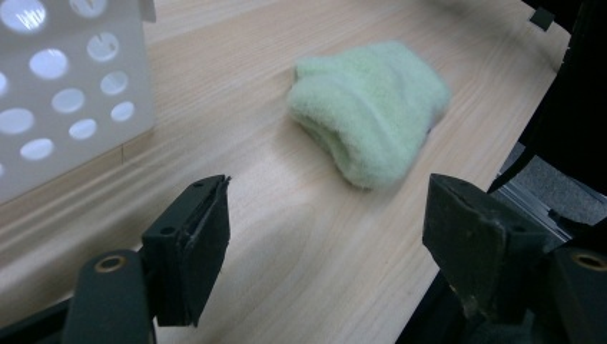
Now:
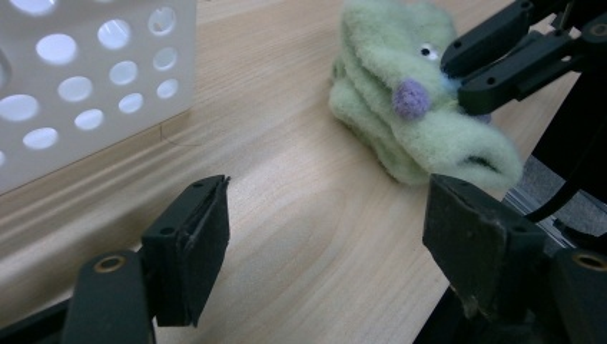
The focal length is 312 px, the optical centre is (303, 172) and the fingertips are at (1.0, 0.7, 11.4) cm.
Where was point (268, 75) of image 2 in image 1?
[236, 88]
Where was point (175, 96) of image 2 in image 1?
[133, 118]
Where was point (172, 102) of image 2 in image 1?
[130, 124]
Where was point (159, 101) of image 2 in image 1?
[115, 124]
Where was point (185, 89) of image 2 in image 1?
[144, 110]
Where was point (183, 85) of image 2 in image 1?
[141, 106]
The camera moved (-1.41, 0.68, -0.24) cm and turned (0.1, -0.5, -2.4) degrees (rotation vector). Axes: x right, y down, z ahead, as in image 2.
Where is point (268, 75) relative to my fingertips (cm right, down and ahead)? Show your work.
Same point in image 1: (236, 88)
Lens distortion: small
With the camera's turn undone = (236, 88) rotated by (-0.1, 0.5, 2.4) degrees = (242, 86)
Parallax in x = 242 − 268 = -26 px
Pixels from centre = 242 − 303 = -61 px
Depth = (focal length × move right − pixels from centre × move ahead) ÷ parallax = (312 × (-1.41) − (-61) × (-0.24)) ÷ (-26) = (-439.92 − 14.64) ÷ (-26) = -454.56 ÷ (-26) = 17.5 cm
Right of the camera = (x − centre x) × depth ÷ focal length = (268 − 303) × 17.5 ÷ 312 = -2.0 cm
Down from the camera = (y − centre y) × depth ÷ focal length = (75 − 172) × 17.5 ÷ 312 = -5.4 cm
From the fingertips = (right, down, depth) − fingertips = (-2.0, -5.4, 17.5) − (1.0, 0.7, 11.4) = (-3.0, -6.1, 6.1) cm
Between the fingers? no
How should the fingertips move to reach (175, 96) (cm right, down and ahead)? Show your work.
Same point in image 1: (133, 118)
Lens distortion: small
With the camera's turn undone = (133, 118) rotated by (-0.1, 0.5, 2.4) degrees = (139, 112)
Parallax in x = 139 − 175 = -36 px
Pixels from centre = 139 − 303 = -164 px
Depth = (focal length × move right − pixels from centre × move ahead) ÷ parallax = (312 × (-1.41) − (-164) × (-0.24)) ÷ (-36) = (-439.92 − 39.36) ÷ (-36) = -479.28 ÷ (-36) = 13.3 cm
Right of the camera = (x − centre x) × depth ÷ focal length = (175 − 303) × 13.3 ÷ 312 = -5.5 cm
Down from the camera = (y − centre y) × depth ÷ focal length = (96 − 172) × 13.3 ÷ 312 = -3.2 cm
From the fingertips = (right, down, depth) − fingertips = (-5.5, -3.2, 13.3) − (1.0, 0.7, 11.4) = (-6.5, -3.9, 1.9) cm
Between the fingers? no
